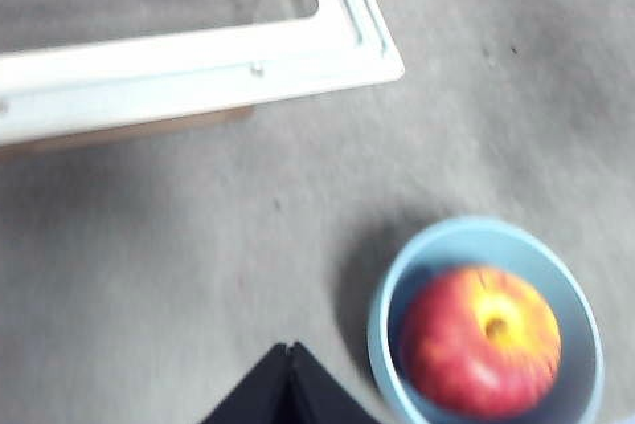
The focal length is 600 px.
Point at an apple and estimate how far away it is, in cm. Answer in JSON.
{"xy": [479, 345], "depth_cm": 27.4}
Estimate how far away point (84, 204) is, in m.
0.308
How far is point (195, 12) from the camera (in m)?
0.361
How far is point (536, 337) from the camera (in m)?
0.281
